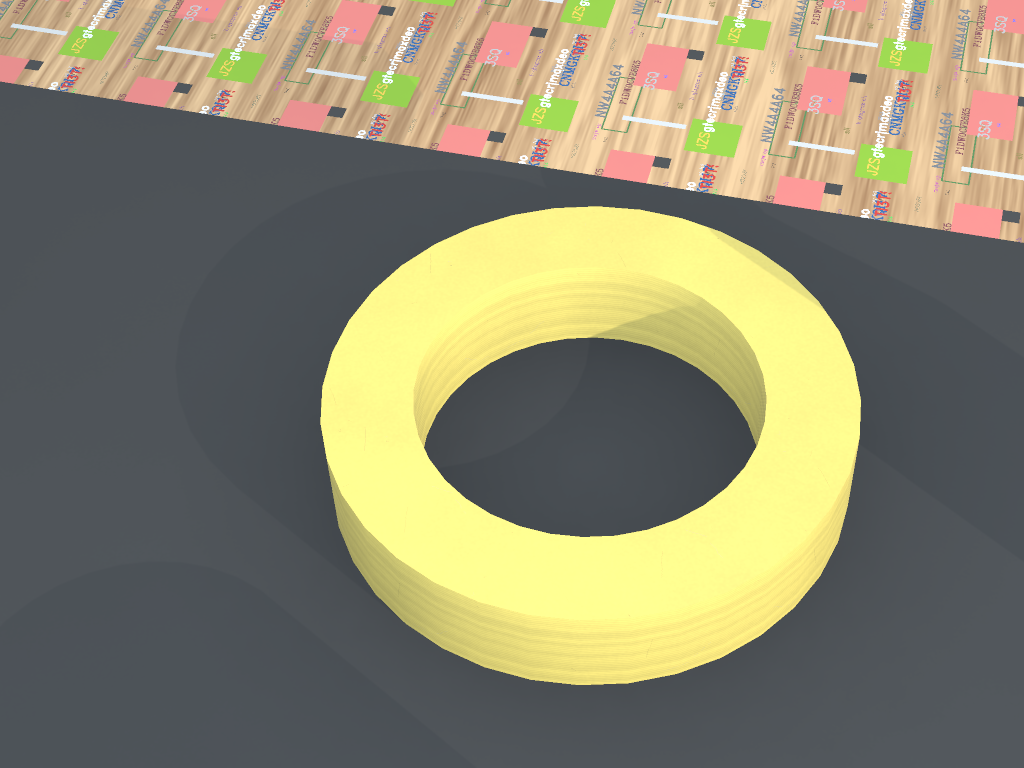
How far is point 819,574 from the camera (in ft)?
1.285

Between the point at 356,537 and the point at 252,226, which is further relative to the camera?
the point at 252,226

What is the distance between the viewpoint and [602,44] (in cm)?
173.6

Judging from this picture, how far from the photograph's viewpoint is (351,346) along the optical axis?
0.408 m

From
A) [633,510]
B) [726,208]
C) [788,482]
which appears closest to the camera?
[788,482]

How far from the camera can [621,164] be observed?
64.07 inches

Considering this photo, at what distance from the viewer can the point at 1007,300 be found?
1.453ft

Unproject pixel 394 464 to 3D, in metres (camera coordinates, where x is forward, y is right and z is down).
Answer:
(0.386, -0.025, 0.017)

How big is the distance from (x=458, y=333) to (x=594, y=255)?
0.119ft

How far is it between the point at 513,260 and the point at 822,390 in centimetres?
7.8

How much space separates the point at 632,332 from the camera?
0.436 meters

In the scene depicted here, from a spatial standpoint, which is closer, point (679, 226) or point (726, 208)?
point (679, 226)

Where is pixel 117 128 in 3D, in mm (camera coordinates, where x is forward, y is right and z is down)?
(495, -106, -69)

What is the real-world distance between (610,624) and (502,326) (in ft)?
0.307

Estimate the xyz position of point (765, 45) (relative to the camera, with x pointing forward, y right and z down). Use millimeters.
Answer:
(1727, 238, -317)

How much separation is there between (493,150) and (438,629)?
1.292 meters

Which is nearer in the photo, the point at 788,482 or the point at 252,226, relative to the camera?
the point at 788,482

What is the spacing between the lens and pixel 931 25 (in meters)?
1.738

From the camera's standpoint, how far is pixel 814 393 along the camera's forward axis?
0.394 meters

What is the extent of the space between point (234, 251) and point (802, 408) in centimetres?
15.4

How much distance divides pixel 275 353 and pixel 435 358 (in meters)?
0.047

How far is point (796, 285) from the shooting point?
415mm

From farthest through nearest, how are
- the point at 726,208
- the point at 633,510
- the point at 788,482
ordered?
the point at 726,208
the point at 633,510
the point at 788,482
